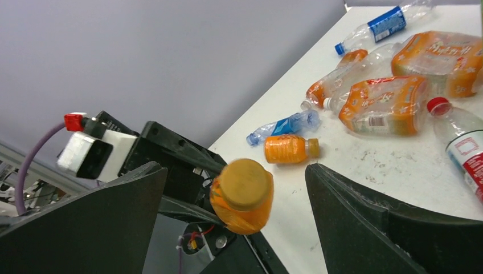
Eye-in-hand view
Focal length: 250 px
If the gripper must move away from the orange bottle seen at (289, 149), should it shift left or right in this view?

left

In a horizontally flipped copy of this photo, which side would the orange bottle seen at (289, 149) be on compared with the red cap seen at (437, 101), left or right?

right

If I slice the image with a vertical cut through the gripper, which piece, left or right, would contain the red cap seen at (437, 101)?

right

